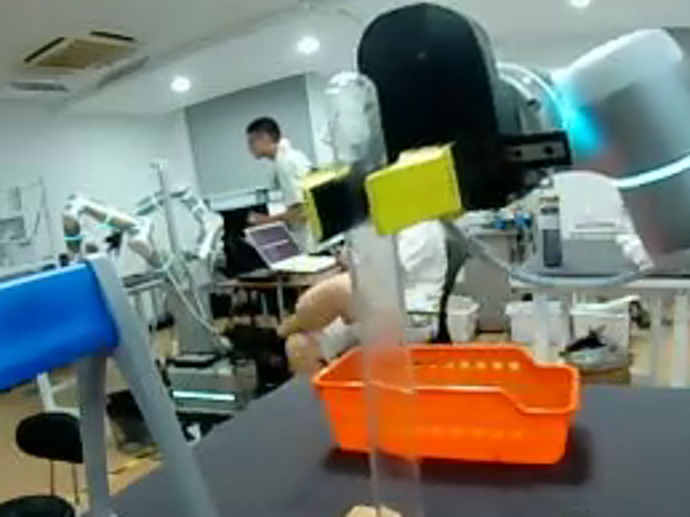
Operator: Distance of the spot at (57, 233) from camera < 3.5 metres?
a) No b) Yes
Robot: a)
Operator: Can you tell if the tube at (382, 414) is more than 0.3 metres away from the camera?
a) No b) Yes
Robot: a)
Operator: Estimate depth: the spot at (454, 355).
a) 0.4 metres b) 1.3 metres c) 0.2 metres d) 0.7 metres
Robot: d)
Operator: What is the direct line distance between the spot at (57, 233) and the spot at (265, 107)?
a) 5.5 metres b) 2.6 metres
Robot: b)
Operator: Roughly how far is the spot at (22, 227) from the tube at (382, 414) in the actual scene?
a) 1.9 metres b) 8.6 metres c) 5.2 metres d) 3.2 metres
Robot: c)
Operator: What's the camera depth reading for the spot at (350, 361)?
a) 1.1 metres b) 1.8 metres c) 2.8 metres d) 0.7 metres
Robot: d)
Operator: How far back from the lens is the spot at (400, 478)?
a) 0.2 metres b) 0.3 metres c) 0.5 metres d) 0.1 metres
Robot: a)
